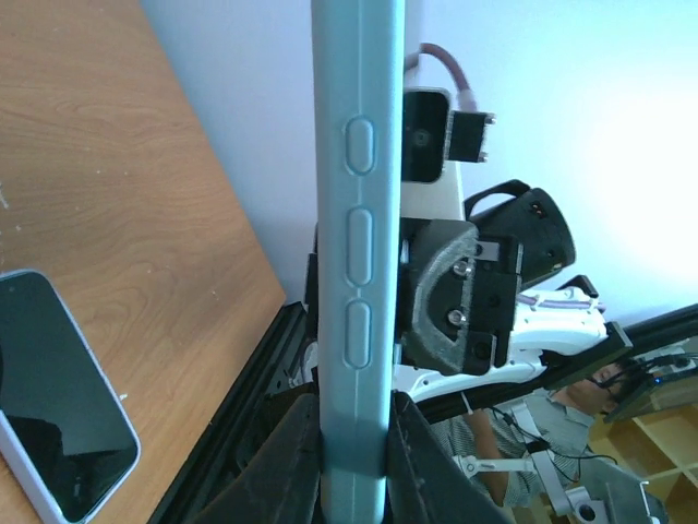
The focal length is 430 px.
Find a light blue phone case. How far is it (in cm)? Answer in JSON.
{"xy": [357, 33], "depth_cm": 5.7}
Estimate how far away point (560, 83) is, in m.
0.663
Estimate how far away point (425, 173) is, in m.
0.202
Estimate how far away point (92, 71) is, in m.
0.452
